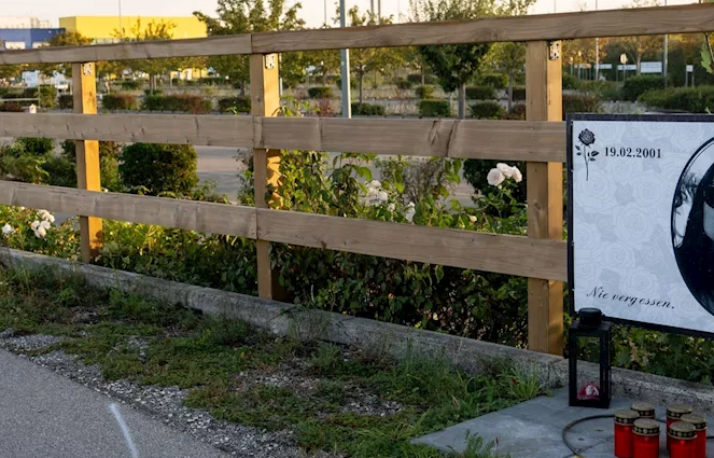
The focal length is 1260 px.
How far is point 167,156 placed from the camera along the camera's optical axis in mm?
16931

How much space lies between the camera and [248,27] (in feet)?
140

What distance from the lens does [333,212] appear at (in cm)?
792

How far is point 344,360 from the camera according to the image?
684 centimetres

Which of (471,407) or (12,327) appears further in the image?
(12,327)

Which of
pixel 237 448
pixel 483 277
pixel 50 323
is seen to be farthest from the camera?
pixel 50 323

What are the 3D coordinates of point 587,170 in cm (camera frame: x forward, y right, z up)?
(589, 108, 27)

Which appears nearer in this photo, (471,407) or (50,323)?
(471,407)

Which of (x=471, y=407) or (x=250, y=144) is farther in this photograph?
(x=250, y=144)

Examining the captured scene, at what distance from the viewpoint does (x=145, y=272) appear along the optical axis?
9.22m

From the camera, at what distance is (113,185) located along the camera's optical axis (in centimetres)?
1780

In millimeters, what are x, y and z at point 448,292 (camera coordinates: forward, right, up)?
(7149, 521, -361)

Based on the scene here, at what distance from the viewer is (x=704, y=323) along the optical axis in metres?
5.47

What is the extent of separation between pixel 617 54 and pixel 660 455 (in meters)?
66.6

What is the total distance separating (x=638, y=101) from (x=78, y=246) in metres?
40.6

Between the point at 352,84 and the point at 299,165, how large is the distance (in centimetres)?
5855

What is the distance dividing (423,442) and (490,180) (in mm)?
2225

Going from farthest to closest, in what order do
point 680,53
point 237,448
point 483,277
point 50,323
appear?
point 680,53
point 50,323
point 483,277
point 237,448

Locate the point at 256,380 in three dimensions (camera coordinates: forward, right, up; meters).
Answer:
(6.59, -0.52, -0.79)

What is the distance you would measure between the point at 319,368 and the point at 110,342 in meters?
1.57

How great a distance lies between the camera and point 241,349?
719cm

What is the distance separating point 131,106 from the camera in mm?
57220

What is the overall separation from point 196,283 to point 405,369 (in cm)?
271
